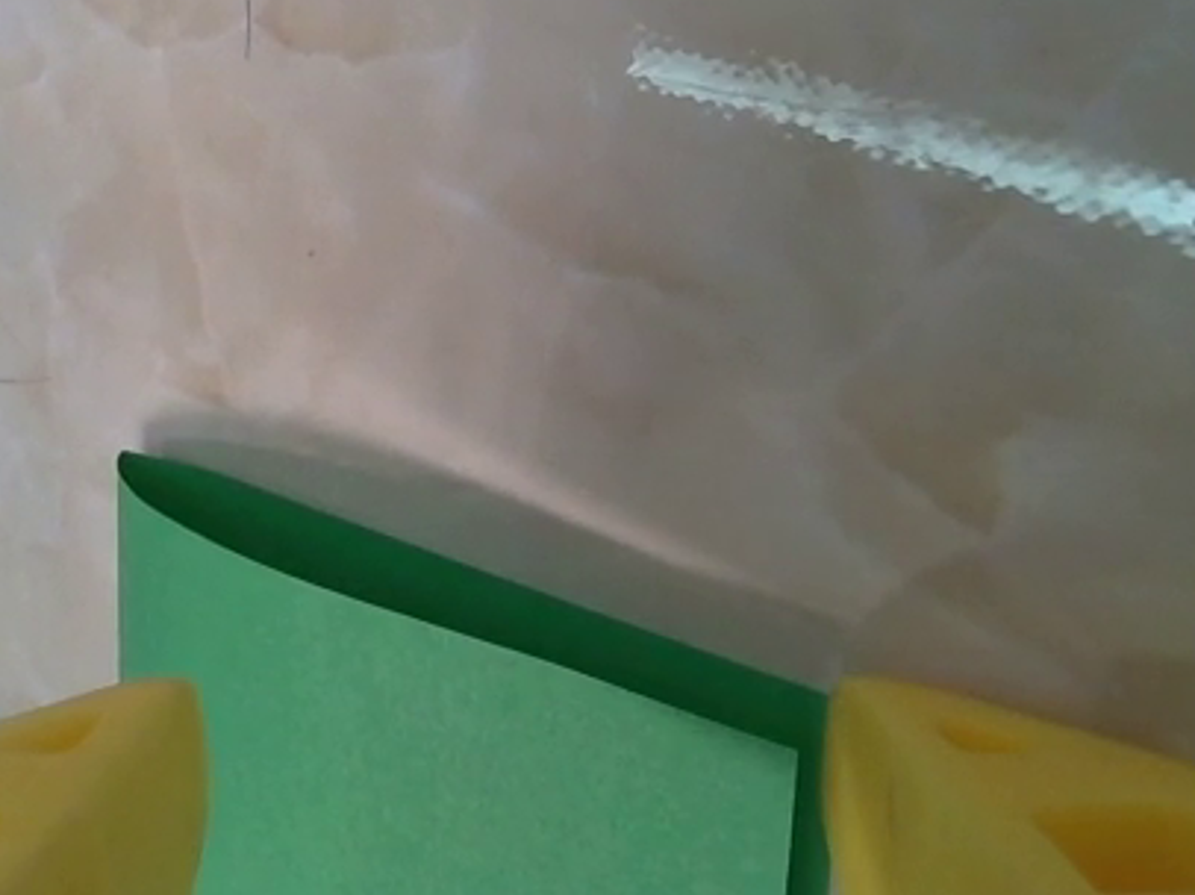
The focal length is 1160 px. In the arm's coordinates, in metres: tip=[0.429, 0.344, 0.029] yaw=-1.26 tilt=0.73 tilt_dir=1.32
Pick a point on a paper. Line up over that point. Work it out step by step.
Paper: at (454, 784)
Where the gripper would land: (613, 673)
Gap right in the picture ≈ -0.020 m
Gap up in the picture ≈ -0.018 m
Picture right, in the arm's axes = (cos(yaw), sin(yaw)) = (cos(-1.26), sin(-1.26)) = (0.306, -0.952)
Picture up, in the arm's axes = (-sin(yaw), cos(yaw)) = (0.952, 0.306)
Move = gap right × picture right + gap up × picture up = -0.020 × (0.306, -0.952) + (-0.018) × (0.952, 0.306) = (-0.023, 0.014) m
New position = tip + move = (0.429, 0.344) + (-0.023, 0.014) = (0.406, 0.358) m
Length of the move = √((-0.023)² + 0.014²) = 0.027 m
Lined up already (within 0.02 m)? 0.027 ≥ 0.02, so no
